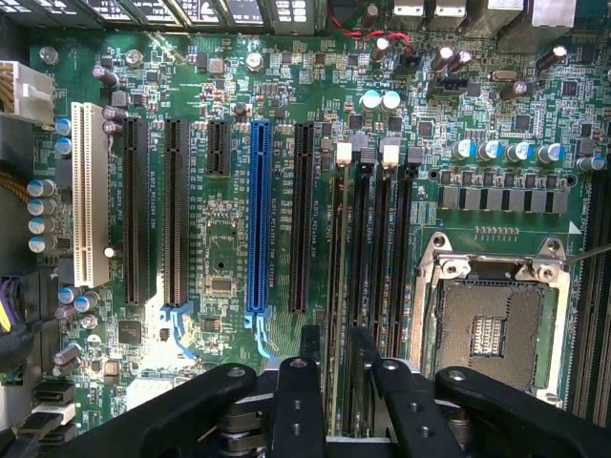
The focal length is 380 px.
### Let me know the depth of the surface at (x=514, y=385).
Depth: 18.8 centimetres.

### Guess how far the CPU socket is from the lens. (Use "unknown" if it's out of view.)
Looks like 18.5 centimetres.

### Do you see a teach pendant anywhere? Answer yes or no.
No.

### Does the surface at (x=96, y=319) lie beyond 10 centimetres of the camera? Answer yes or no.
Yes.

